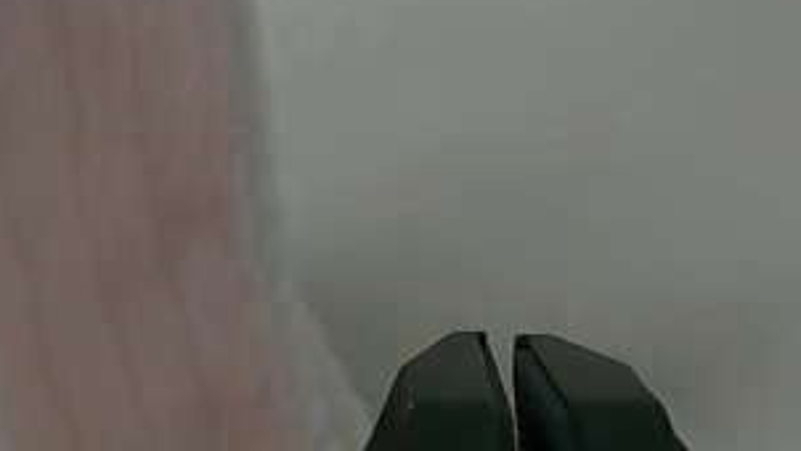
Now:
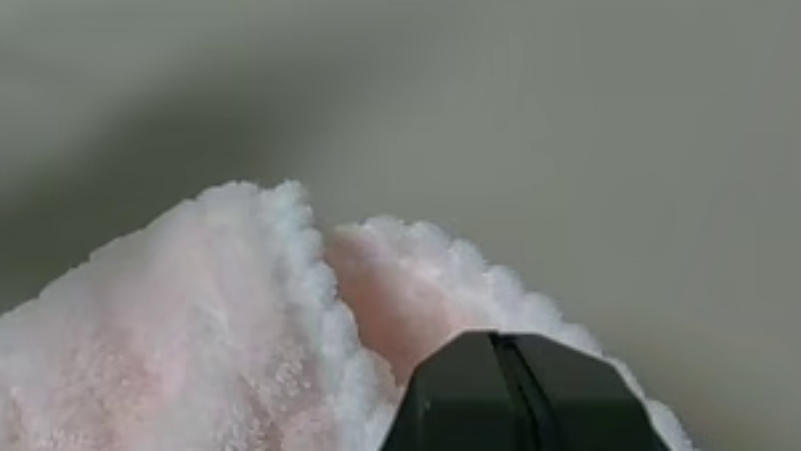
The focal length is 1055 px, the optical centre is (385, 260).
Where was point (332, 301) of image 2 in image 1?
out of view
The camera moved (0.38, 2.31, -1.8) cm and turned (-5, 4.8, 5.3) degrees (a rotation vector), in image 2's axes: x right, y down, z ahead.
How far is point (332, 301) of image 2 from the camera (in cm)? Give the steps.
Same point in image 1: out of view, so can't triangulate
Depth ≈ 15.5 cm
